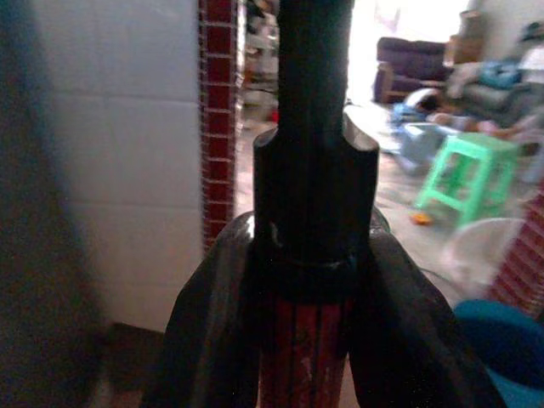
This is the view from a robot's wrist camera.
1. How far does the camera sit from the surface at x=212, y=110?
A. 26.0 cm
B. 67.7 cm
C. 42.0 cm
B.
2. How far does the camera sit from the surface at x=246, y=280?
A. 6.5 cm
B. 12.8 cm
A.
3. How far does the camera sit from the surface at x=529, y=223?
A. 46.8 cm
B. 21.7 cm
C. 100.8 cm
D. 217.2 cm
C.
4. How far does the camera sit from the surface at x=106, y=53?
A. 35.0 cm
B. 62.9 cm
B.
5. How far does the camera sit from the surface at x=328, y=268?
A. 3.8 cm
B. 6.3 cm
B.
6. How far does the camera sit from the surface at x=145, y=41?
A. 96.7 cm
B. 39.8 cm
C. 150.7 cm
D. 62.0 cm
D.
